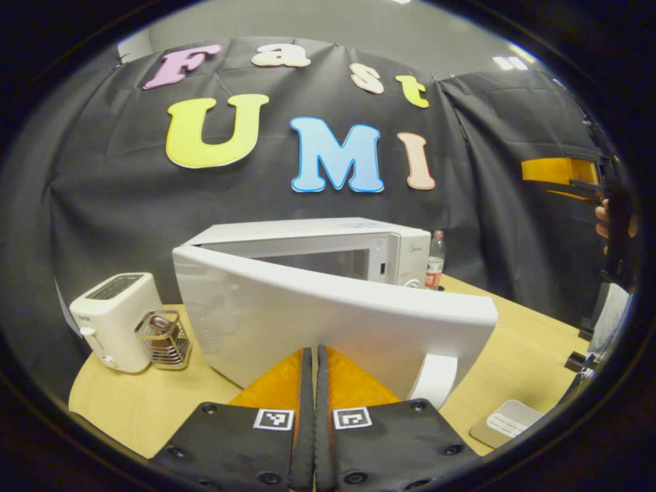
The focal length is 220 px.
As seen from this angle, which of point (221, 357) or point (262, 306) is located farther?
point (221, 357)

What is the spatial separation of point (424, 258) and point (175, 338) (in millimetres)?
516

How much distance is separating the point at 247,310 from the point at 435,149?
115.6 cm

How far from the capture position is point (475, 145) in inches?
36.69

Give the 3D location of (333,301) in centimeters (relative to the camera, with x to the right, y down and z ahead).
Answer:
(0.4, 3.9, 13.1)

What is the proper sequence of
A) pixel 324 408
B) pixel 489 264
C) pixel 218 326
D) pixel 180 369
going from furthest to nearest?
pixel 489 264
pixel 180 369
pixel 218 326
pixel 324 408

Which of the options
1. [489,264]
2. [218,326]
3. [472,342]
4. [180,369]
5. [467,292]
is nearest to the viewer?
[472,342]

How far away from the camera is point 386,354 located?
0.398ft

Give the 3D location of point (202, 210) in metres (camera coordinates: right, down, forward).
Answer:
(-0.370, -0.124, 0.565)

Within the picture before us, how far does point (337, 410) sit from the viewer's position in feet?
0.215

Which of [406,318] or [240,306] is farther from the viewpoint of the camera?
[240,306]

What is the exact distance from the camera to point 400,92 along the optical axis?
32.49 inches

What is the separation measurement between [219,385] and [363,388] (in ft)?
1.126

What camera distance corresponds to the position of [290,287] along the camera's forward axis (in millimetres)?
147

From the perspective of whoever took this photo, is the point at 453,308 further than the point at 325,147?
No

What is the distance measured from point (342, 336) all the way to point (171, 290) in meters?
0.653

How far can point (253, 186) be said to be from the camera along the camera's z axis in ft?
2.047

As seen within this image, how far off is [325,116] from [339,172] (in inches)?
10.50

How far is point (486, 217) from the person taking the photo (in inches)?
37.30

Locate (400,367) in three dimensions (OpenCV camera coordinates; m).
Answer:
(0.049, 0.090, 0.118)

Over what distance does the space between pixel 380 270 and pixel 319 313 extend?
0.905 feet

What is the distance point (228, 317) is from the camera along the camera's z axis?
0.197 m

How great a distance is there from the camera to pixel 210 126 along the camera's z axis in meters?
0.532
